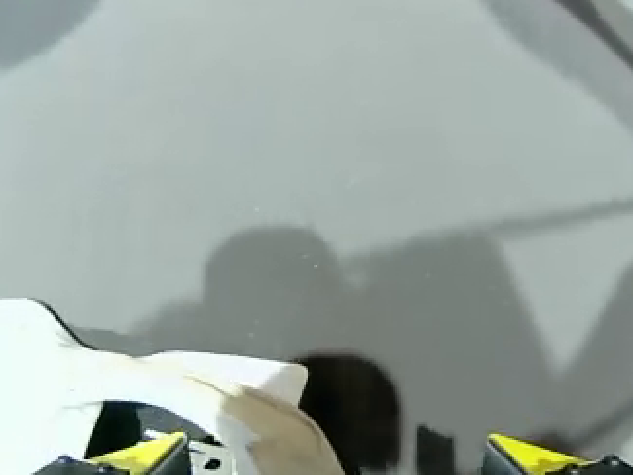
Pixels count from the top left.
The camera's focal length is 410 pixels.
Operator: What distance is pixel (318,45) from the camera at (millimeters)?
Robot: 241
Operator: Need depth of pixel (164,63) from the camera. I need it in millimeters.
Robot: 233
Operator: What distance is there between pixel (164,63) and pixel (318,45) (millimeters)?
Robot: 97
Operator: is pixel (271,108) closer than 350 millimeters to the camera
Answer yes or no.
Robot: yes
Operator: Which of these is closer to the viewer: pixel (291,102) or pixel (359,353)?
Robot: pixel (359,353)
Operator: I'm wondering how far pixel (55,248) is from pixel (139,82). I need it in millimeters.
Robot: 110
Operator: Where along the depth axis is pixel (55,248), counting from the camera (millimeters)?
Robot: 203
Operator: Distance, pixel (291,102) to pixel (271,108) (millimeters)?
Robot: 12
